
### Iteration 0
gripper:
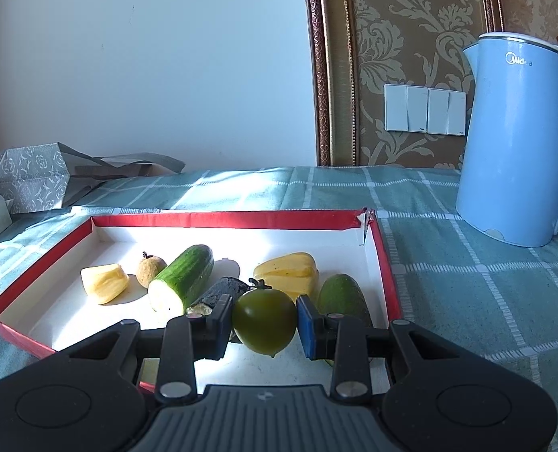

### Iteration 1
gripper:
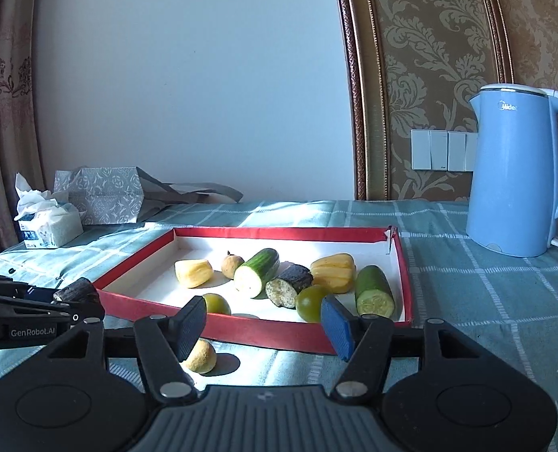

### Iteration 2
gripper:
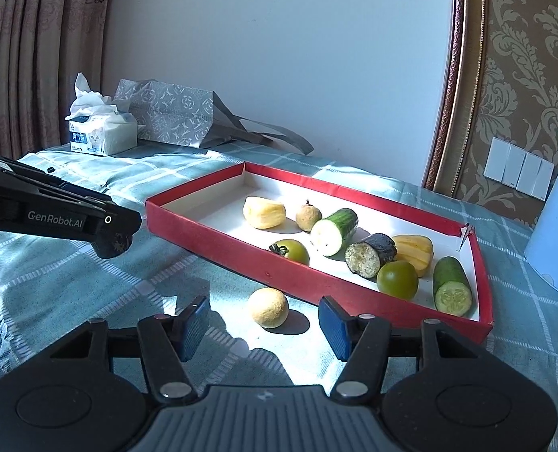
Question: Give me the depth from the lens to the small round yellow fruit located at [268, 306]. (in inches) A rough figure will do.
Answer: 7 inches

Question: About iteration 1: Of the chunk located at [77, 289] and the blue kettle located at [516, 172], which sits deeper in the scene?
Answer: the blue kettle

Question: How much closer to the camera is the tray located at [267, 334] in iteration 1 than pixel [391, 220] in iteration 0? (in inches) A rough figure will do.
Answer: 4 inches

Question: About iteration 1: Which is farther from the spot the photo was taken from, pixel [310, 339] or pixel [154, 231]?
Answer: pixel [154, 231]

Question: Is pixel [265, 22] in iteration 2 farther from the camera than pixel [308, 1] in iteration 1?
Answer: yes

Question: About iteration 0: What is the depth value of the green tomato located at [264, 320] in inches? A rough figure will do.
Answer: 5 inches

